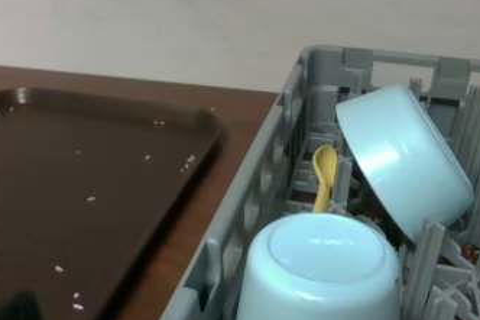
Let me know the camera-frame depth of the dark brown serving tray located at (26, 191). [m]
0.414 m

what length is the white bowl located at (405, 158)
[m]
0.098 m

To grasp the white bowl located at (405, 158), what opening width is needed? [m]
0.053 m

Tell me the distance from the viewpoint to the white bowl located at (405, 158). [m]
0.285 m

